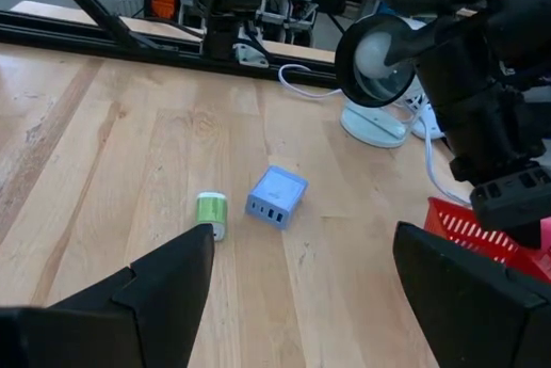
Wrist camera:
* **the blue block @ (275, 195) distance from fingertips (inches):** 8.8
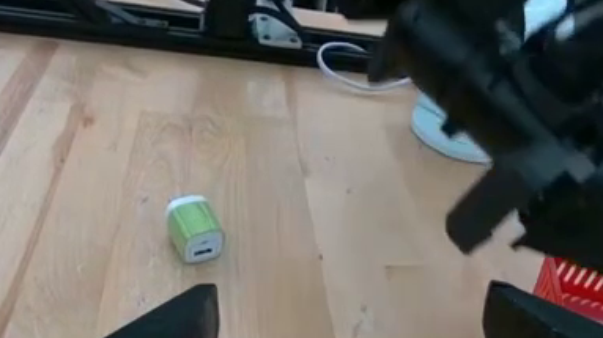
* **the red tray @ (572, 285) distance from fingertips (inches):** 11.2
